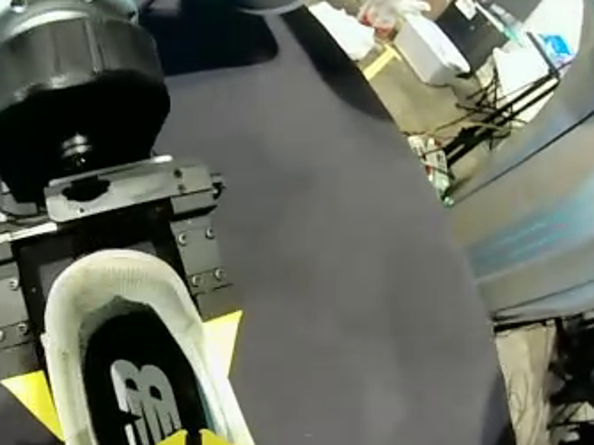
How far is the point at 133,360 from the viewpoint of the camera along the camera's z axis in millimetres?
154

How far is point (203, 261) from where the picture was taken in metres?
0.17

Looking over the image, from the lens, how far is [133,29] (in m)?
0.11

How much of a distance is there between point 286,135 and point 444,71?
2.07 meters

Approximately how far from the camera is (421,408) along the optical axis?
264mm

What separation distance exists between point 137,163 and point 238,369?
136mm

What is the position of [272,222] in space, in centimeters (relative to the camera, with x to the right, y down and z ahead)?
(-1.8, 0.0, 26.7)

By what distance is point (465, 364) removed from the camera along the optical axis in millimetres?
303

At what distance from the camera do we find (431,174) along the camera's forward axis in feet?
3.38

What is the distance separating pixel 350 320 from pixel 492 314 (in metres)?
0.59

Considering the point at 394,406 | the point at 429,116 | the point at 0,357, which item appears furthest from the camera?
the point at 429,116

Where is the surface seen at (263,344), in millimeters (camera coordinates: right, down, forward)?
(-20, 77, 227)

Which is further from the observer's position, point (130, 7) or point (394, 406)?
point (394, 406)

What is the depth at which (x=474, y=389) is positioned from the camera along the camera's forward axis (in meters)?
0.30

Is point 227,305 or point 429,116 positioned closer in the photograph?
point 227,305

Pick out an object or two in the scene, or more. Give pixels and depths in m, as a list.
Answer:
- black insole (142,385): 0.151 m

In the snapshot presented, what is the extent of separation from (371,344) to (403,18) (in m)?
2.27

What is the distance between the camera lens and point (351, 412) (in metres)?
0.23
